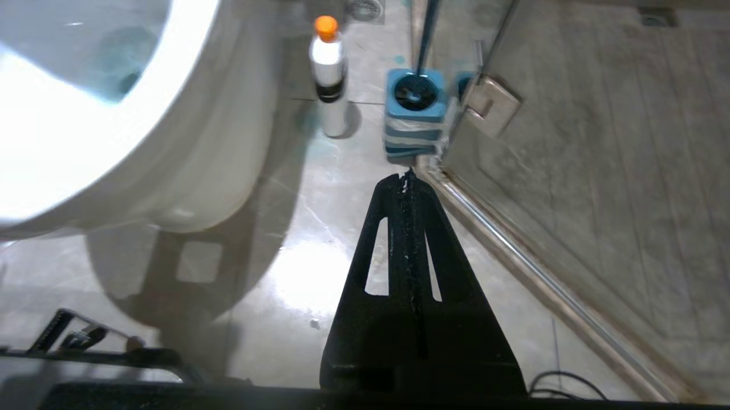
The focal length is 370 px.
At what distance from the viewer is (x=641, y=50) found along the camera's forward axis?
0.986ft

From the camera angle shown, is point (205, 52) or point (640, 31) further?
point (205, 52)

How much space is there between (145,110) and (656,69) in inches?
18.06

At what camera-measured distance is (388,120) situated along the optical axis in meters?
0.62

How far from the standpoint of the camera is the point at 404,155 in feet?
2.40

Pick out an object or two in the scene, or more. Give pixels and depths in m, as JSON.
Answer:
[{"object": "cleaner", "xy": [329, 74], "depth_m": 0.601}]

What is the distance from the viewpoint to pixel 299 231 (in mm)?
714

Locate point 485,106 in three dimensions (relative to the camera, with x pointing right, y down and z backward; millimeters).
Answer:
(165, -128, -466)

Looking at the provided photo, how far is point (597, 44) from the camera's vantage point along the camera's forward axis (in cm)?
32.1

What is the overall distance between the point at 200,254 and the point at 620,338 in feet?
2.54

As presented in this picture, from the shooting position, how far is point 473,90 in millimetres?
468

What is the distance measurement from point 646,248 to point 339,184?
51.5 cm

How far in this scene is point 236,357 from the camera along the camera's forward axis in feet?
2.09

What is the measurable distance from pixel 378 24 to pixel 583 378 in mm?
872

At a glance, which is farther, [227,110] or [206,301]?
[206,301]

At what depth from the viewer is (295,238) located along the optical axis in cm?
70.9

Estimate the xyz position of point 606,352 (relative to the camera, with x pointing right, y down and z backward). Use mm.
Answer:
(442, 260, -625)

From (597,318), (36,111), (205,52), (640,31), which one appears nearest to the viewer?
(640,31)
